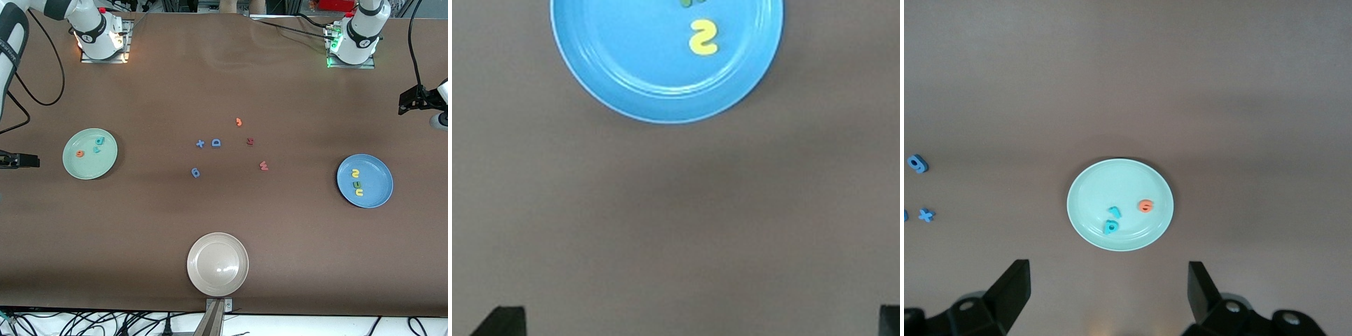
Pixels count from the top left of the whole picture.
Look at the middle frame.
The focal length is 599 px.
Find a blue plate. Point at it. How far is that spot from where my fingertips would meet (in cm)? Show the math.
Where the fingertips would meet: at (705, 317), depth ≈ 16.4 cm
Blue plate: at (616, 23), depth ≈ 52.6 cm
Ahead = object depth − fingertip depth = 52.6 − 16.4 = 36.2 cm
Right of the fingertips ≈ -10.2 cm
Down from the fingertips ≈ -12.2 cm
Total distance = √(ahead² + right² + down²) = √(36.2² + (-10.2)² + (-12.2)²) = 39.5 cm
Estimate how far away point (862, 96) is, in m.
0.560
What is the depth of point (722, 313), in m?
0.607
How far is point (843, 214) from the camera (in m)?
0.587
